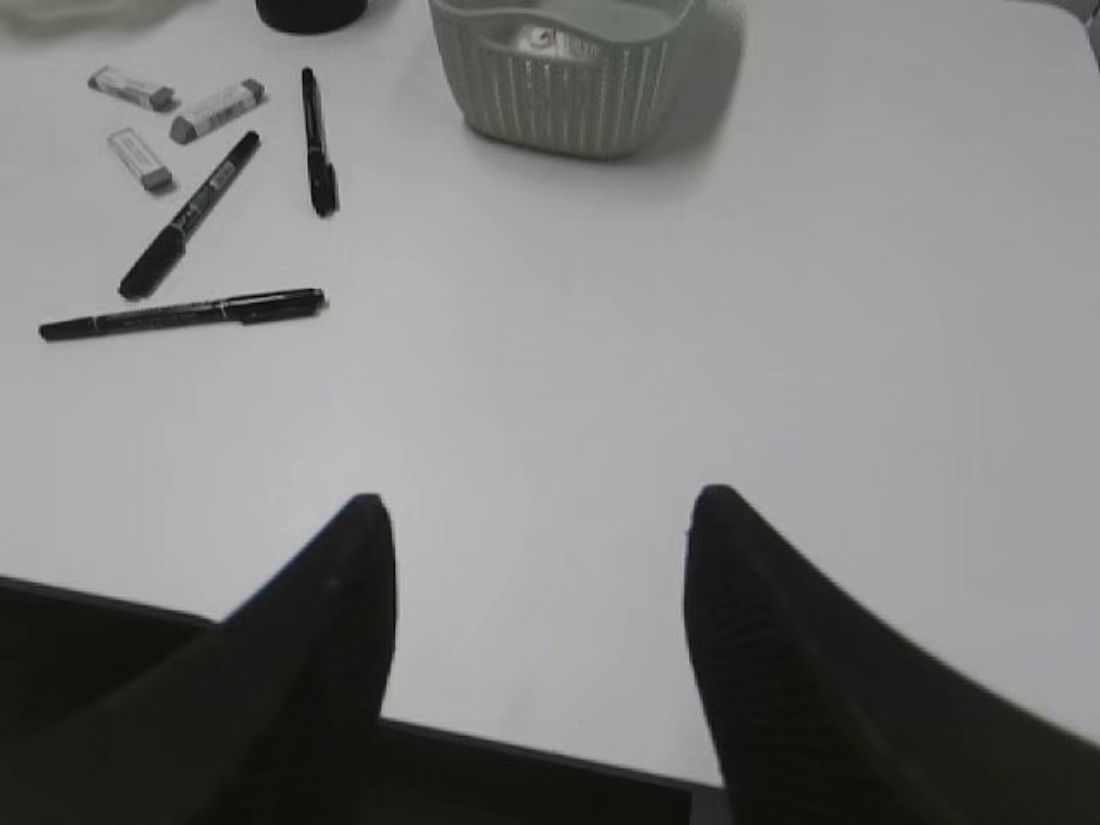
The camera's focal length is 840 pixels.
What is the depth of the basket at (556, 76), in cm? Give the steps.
Physical span ≈ 13.2 cm
Edges: (449, 79), (679, 79)
Span in the image = 679 - 449 = 230 px
Distance from the camera = focal length · physical span / span in the image = 840 · 13.2 / 230 = 48.2 cm
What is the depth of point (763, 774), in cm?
9.1
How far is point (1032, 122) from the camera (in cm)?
53.3
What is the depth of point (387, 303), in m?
0.44
